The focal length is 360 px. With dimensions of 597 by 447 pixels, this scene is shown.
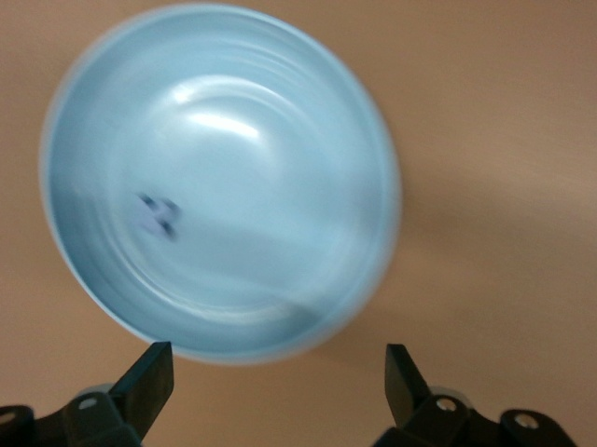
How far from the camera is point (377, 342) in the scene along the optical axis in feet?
0.79

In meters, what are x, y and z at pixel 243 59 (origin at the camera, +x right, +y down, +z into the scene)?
(-0.032, -0.092, 0.197)

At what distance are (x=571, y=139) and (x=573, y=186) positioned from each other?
0.090ft

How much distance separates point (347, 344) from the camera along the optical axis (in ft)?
0.80

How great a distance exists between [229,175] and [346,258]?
0.282ft

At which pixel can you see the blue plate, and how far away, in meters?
(84,270), 0.220 meters

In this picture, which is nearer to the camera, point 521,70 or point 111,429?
point 111,429

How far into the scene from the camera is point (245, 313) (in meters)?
0.23

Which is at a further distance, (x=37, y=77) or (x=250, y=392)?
(x=250, y=392)

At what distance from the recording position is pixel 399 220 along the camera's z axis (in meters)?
0.22

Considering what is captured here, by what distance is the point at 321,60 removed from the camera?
181mm

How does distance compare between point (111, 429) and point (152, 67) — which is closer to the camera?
point (111, 429)

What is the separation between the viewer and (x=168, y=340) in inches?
8.91

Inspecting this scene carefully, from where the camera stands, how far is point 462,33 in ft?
0.64

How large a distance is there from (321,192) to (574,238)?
0.508 feet

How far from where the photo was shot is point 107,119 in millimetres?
210

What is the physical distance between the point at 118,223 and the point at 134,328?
0.07 metres

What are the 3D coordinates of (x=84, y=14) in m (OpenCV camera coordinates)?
(-0.125, -0.123, 0.207)
